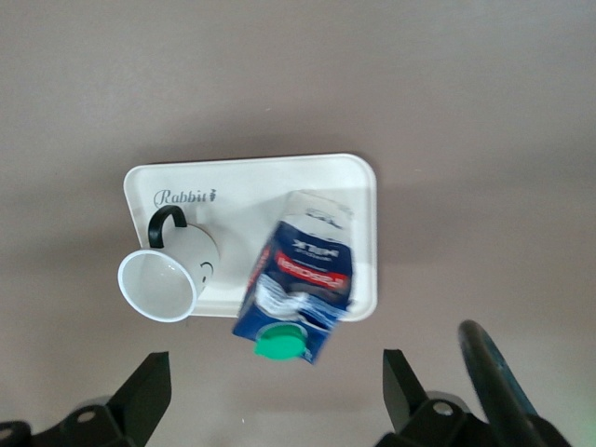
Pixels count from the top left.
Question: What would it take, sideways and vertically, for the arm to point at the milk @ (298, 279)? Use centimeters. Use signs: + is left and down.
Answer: [-1.0, -1.2]

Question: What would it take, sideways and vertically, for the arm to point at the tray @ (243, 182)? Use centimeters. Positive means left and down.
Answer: [5.3, -7.8]

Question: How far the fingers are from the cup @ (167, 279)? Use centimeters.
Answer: 32.1

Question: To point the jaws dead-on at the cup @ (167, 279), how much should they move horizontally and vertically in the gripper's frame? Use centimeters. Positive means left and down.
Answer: [15.1, 4.1]

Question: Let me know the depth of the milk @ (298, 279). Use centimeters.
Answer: 24.9

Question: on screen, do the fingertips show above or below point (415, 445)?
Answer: above

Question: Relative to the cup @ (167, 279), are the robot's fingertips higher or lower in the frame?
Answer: lower

